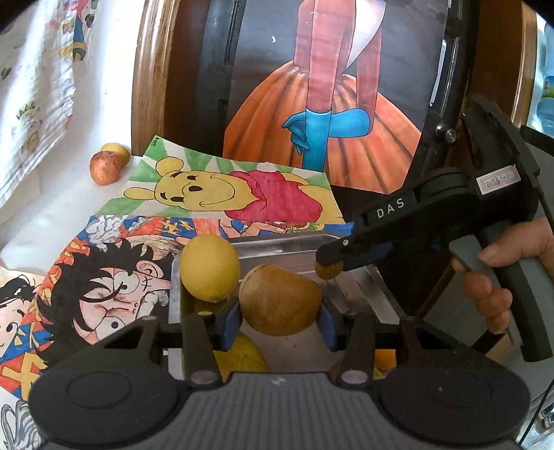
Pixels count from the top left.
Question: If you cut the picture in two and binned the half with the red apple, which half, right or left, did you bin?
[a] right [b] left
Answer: [b]

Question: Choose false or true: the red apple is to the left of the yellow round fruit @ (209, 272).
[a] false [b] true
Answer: [b]

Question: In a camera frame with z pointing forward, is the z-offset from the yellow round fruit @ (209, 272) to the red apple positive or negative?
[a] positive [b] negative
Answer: [a]

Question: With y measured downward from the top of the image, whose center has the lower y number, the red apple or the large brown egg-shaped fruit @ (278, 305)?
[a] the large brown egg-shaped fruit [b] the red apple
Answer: [b]

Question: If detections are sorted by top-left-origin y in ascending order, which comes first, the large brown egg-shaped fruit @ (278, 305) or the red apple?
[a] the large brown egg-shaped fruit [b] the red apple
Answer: [b]

